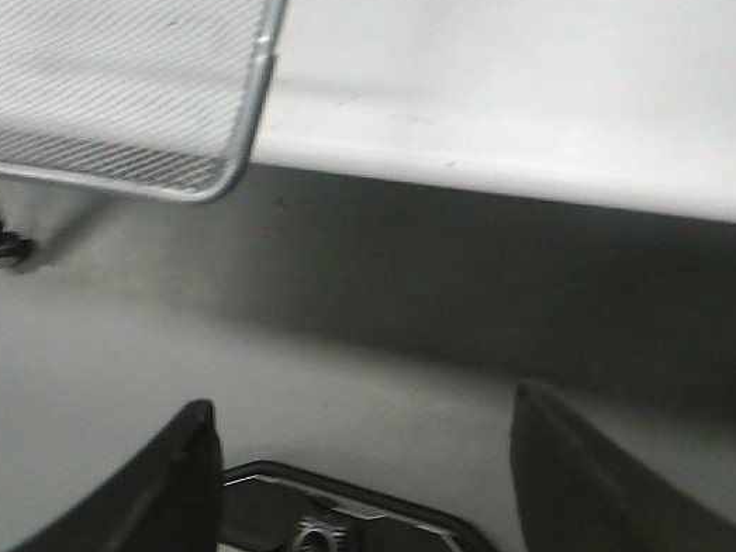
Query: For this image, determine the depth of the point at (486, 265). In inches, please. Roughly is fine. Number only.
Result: 42
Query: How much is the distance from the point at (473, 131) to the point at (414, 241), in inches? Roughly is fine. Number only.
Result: 31
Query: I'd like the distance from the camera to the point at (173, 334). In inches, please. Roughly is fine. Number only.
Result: 47
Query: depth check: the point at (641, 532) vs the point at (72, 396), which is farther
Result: point at (72, 396)
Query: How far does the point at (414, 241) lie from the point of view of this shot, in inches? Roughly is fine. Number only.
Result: 43
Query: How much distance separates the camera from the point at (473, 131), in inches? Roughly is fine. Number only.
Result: 12
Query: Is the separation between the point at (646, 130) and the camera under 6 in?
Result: Nope
